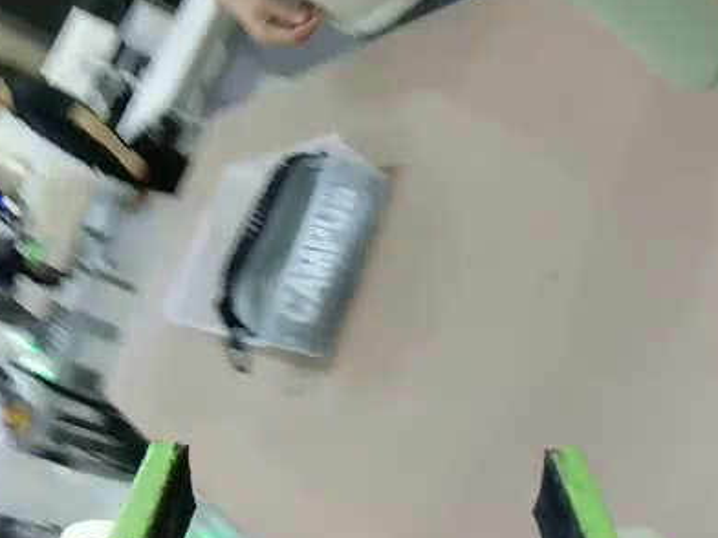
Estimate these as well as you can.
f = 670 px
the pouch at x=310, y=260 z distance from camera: 538mm
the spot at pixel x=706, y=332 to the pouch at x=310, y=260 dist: 322mm
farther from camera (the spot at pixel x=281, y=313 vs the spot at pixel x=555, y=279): the spot at pixel x=281, y=313
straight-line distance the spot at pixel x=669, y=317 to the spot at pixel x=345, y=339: 306mm
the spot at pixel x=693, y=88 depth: 338mm
